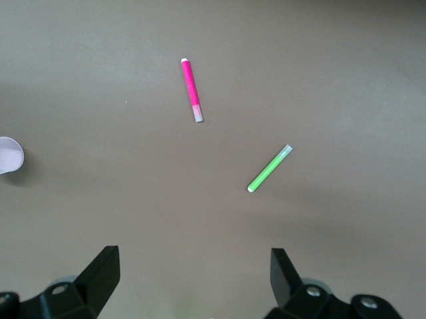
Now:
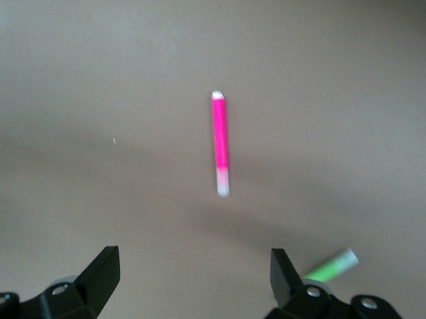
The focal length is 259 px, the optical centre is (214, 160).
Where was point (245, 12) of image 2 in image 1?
[191, 9]
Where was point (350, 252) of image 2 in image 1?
[287, 146]
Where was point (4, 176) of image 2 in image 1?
[58, 140]
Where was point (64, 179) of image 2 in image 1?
[97, 135]
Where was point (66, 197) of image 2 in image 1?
[100, 147]
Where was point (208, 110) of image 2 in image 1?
[180, 71]
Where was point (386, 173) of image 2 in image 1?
[296, 90]
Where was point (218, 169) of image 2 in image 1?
[193, 106]
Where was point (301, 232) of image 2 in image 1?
[254, 140]
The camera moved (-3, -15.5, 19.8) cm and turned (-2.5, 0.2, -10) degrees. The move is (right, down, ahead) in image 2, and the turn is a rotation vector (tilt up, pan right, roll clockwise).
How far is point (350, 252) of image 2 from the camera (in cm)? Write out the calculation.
Match in image 1: (287, 146)
Lens distortion: small
With the camera's turn undone = (287, 146) rotated by (2.5, -0.2, 10) degrees = (288, 148)
Parallax in y = 148 - 252 = -104 px
Pixels from centre = 148 - 160 = -12 px
Depth = (focal length · move down - pixels from centre · move ahead) / parallax = (259 · (-15.5) - (-12) · 19.8) / (-104) = (-4014.5 - (-237.6)) / (-104) = -3776.9 / (-104) = 36.3 cm
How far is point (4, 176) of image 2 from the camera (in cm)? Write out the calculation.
Match in image 1: (58, 140)
Lens distortion: small
With the camera's turn undone = (58, 140) rotated by (2.5, -0.2, 10) degrees = (63, 101)
Parallax in y = 101 - 176 = -75 px
Pixels from centre = 101 - 160 = -59 px
Depth = (focal length · move down - pixels from centre · move ahead) / parallax = (259 · (-15.5) - (-59) · 19.8) / (-75) = (-4014.5 - (-1168.2)) / (-75) = -2846.3 / (-75) = 38.0 cm
